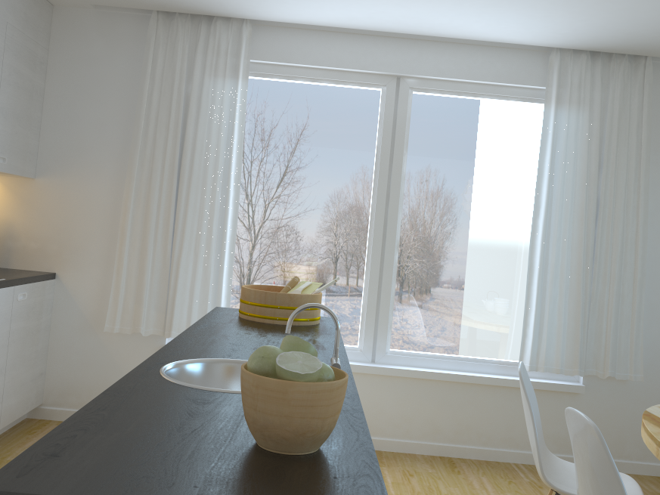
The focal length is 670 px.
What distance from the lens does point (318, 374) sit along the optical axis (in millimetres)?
1210

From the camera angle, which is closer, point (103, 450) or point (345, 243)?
point (103, 450)

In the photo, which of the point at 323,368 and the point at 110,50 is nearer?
the point at 323,368

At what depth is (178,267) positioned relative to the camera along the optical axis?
13.9 ft

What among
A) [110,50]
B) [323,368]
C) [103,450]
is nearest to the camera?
[103,450]

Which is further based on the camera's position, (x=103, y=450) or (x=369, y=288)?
(x=369, y=288)

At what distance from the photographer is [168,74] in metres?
4.28

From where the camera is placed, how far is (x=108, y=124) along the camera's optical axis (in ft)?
14.2

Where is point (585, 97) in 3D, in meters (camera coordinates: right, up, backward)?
(1.66, 0.97, -4.35)

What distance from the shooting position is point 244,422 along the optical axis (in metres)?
1.41

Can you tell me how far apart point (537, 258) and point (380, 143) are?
1.26 meters

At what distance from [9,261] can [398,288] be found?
101 inches

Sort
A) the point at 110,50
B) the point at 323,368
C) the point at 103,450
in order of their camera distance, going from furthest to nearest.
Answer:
the point at 110,50 → the point at 323,368 → the point at 103,450

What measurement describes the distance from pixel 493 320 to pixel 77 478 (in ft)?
12.4

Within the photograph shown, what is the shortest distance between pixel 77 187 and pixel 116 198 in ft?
0.87

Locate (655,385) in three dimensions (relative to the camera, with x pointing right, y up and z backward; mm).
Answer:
(2116, -893, -4459)

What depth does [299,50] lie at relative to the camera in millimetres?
4356

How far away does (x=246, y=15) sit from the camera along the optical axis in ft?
13.7

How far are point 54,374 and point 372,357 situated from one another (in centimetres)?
209

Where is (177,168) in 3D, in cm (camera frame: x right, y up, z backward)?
(-98, 51, -427)

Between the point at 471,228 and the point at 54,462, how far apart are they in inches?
147

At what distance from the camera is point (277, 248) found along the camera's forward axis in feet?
14.7

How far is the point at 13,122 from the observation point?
3.94m
